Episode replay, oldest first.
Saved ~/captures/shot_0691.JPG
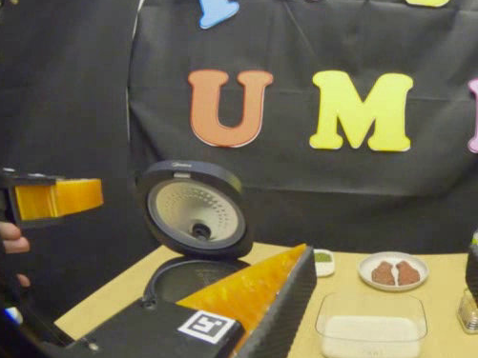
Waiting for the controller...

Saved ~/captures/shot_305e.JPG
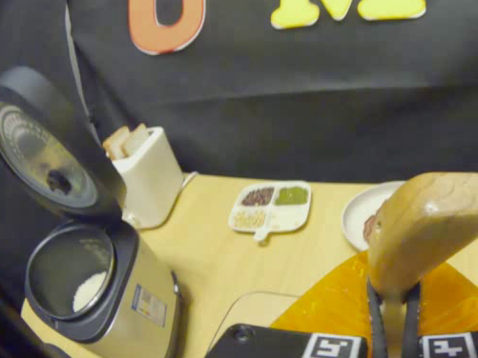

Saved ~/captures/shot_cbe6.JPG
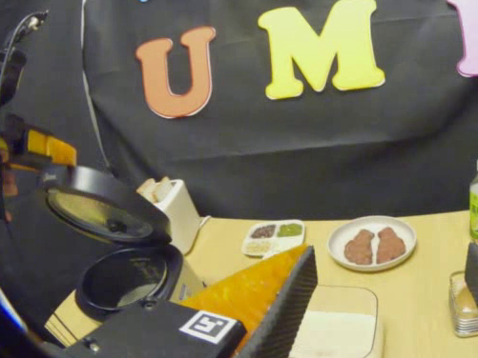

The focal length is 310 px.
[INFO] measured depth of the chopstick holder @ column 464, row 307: 319 mm.
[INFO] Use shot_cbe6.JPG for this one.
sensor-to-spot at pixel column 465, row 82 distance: 606 mm.
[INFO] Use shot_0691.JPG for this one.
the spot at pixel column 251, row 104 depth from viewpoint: 1057 mm.
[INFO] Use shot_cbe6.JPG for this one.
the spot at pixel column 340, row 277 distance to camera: 582 mm.
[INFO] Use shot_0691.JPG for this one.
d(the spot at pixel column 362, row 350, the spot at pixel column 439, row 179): 749 mm.
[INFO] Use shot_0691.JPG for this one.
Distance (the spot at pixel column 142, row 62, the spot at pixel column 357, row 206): 979 mm.
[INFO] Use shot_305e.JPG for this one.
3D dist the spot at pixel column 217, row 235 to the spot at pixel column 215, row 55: 478 mm.
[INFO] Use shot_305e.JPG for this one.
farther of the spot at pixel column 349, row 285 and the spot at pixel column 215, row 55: The spot at pixel column 215, row 55.
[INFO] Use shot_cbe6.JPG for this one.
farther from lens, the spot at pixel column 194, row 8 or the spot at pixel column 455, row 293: The spot at pixel column 194, row 8.
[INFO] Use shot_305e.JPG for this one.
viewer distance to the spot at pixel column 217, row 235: 587 mm.
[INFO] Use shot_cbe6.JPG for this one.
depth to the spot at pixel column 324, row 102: 824 mm.
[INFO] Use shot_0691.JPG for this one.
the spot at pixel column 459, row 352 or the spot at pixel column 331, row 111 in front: The spot at pixel column 459, row 352.
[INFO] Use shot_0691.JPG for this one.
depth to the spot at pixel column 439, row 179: 885 mm.
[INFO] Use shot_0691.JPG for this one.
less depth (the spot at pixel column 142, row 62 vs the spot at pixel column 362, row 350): The spot at pixel column 362, row 350.
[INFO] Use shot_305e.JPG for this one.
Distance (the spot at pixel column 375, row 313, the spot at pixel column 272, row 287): 377 mm.
